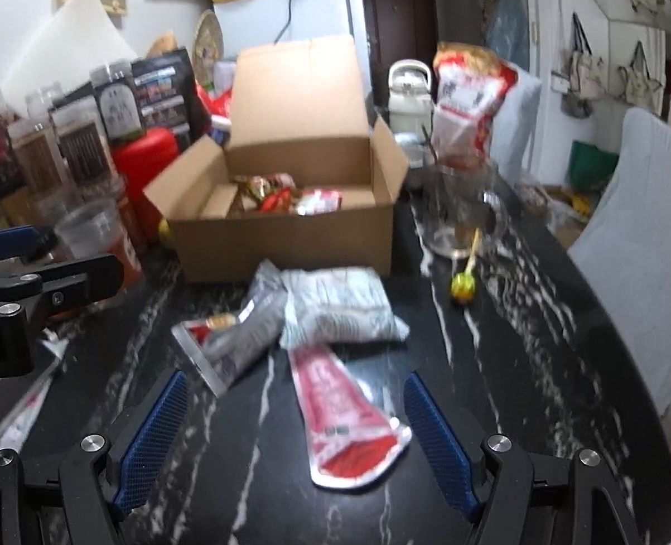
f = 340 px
Guess how far the point at 280,414 is from the lens. (in centimeters)
That's 24.5cm.

depth from camera for the point at 199,203
(in centimeters)
It's 42.0cm away.

Quick one: the point at 479,370 or the point at 264,104, which is farther out from the camera?
My answer is the point at 264,104.

Which is at a greater distance from the camera, the point at 243,169 or the point at 507,274?
The point at 243,169 is the farther one.

How far is the point at 261,413 from where the picture was taken, in centimeters?
Looks like 24.5cm.

Judging from the image, how far is the point at 261,413 from the point at 264,104, in centimeters?
Just about 48.9cm.

